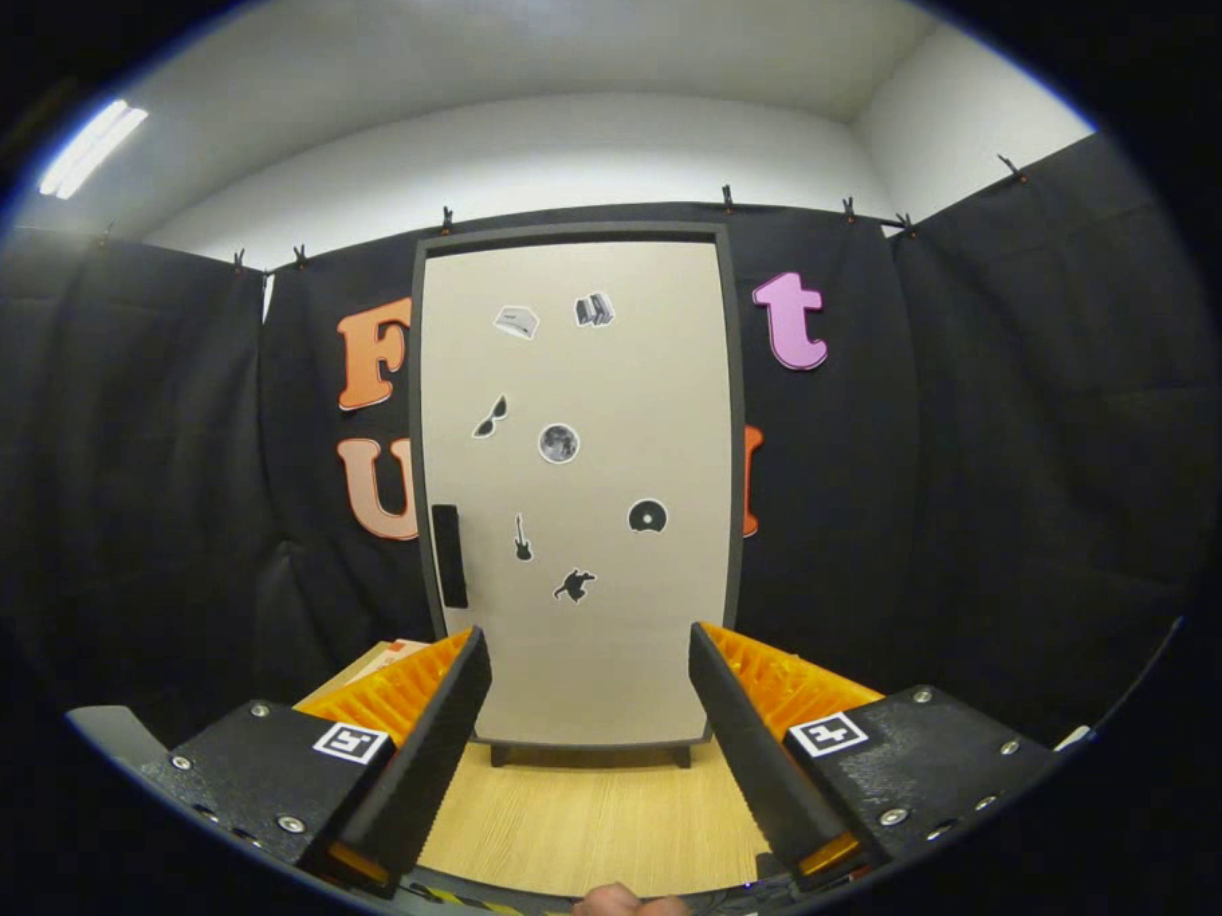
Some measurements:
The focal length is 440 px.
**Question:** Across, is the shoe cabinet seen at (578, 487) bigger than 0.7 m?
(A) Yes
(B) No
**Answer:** (B) No

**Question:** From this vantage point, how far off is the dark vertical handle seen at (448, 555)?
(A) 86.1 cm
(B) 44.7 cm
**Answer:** (B) 44.7 cm

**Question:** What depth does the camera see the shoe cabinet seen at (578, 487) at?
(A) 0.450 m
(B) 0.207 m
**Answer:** (A) 0.450 m

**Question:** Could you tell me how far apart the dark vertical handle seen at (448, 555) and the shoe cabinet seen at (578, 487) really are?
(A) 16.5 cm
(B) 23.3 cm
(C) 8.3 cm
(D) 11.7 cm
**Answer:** (A) 16.5 cm

